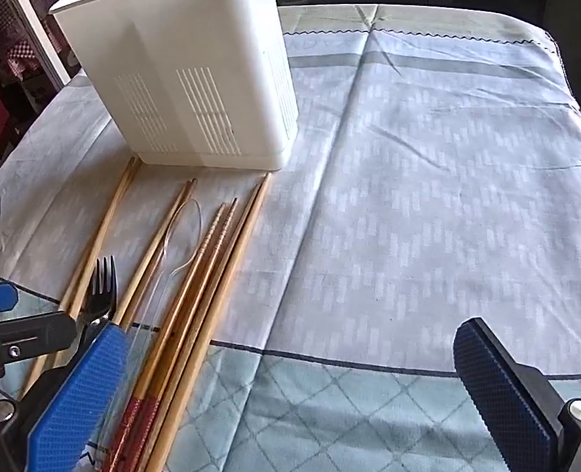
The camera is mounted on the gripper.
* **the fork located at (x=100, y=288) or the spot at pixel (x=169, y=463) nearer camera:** spot at pixel (x=169, y=463)
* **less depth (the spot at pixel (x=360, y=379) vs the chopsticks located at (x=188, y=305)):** spot at pixel (x=360, y=379)
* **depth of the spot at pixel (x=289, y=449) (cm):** 18.4
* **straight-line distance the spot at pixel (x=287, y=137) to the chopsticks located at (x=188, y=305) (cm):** 13.3
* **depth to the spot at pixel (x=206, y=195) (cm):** 29.2
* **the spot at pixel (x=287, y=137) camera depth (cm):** 28.0
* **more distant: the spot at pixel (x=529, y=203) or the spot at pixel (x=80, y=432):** spot at pixel (x=529, y=203)
